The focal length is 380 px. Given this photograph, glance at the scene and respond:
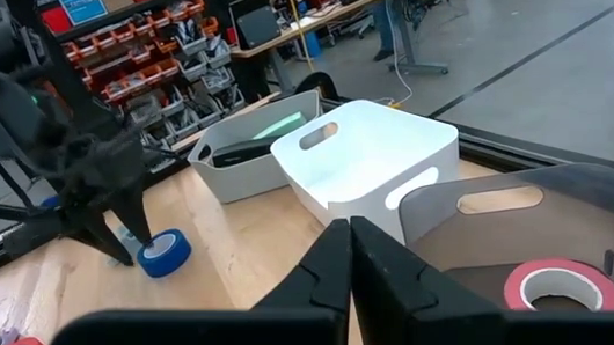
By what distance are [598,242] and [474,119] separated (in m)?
2.047

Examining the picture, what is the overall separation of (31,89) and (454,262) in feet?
1.337

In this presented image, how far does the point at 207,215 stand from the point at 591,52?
2.717 m

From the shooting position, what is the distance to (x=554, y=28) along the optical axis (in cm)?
280.6

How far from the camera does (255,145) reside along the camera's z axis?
21.57 inches

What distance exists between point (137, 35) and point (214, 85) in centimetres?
48.4

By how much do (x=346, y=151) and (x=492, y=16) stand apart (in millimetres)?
3843

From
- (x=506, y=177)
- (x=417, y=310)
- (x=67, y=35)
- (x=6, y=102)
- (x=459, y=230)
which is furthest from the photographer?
(x=67, y=35)

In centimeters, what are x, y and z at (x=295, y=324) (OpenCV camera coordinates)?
(-0.1, 1.4, 3.5)

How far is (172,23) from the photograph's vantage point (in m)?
2.085

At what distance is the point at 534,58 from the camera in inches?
98.37

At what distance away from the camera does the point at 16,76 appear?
34.9cm

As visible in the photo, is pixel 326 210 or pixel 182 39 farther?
pixel 182 39

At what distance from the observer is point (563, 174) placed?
247 mm

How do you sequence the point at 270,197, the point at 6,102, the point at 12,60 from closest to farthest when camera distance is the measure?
1. the point at 6,102
2. the point at 12,60
3. the point at 270,197

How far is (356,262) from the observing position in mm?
86

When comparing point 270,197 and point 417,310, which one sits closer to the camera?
point 417,310

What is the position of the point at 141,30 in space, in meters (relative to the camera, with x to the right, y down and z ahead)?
(-0.897, -0.771, 2.033)

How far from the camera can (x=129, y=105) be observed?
84.66 inches

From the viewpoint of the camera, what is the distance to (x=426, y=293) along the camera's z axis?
2.48 inches

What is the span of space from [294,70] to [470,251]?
3670mm

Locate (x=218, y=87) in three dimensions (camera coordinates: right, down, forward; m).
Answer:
(-0.531, -0.511, 2.258)
